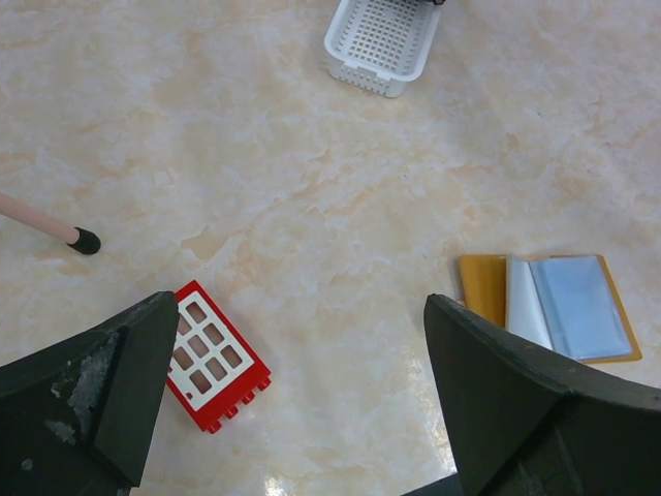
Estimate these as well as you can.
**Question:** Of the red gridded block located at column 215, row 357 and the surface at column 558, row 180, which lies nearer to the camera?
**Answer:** the red gridded block located at column 215, row 357

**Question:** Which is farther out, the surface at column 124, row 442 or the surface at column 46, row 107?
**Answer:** the surface at column 46, row 107

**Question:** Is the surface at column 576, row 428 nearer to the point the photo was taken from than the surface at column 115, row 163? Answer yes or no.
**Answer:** yes

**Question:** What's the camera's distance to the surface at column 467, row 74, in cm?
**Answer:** 53.3 cm

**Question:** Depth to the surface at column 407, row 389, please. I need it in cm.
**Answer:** 37.7 cm

